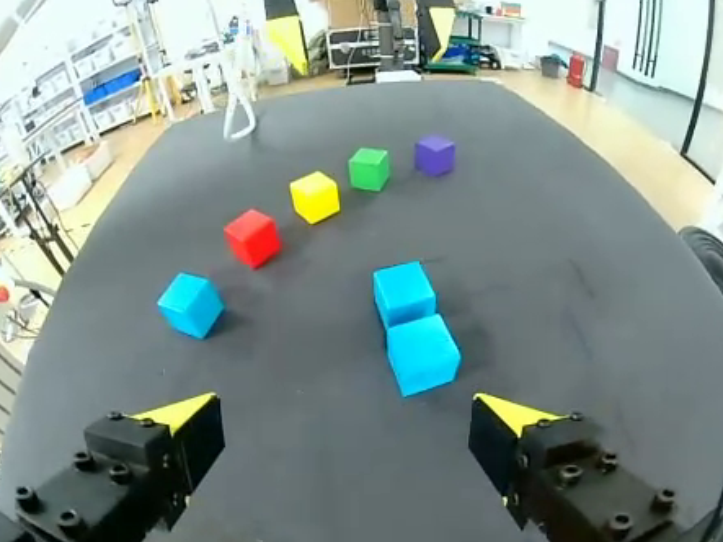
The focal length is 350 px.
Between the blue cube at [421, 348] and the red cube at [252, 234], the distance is 15 cm.
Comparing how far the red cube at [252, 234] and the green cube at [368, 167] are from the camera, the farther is the green cube.
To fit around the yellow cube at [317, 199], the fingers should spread 4 cm.
